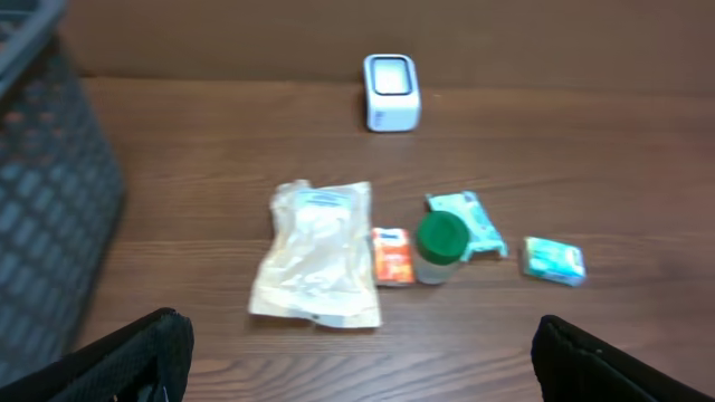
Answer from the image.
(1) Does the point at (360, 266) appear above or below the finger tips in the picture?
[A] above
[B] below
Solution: [A]
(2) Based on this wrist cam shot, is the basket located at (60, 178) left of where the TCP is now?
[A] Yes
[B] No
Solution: [A]
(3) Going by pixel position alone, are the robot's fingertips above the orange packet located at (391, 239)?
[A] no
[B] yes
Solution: [A]
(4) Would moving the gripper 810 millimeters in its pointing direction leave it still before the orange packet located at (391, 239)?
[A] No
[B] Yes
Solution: [A]
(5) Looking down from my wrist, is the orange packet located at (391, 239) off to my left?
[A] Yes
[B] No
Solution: [B]
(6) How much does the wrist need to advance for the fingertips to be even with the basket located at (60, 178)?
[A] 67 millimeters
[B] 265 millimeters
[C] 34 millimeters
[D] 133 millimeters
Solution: [B]
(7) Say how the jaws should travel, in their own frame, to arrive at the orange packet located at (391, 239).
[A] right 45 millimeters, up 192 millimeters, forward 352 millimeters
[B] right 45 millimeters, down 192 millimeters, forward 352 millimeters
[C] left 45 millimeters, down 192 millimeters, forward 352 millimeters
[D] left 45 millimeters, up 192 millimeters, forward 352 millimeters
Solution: [B]
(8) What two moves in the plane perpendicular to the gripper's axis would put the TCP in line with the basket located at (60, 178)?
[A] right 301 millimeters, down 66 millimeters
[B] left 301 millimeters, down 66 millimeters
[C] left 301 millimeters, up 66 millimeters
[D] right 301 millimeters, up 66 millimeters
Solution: [B]
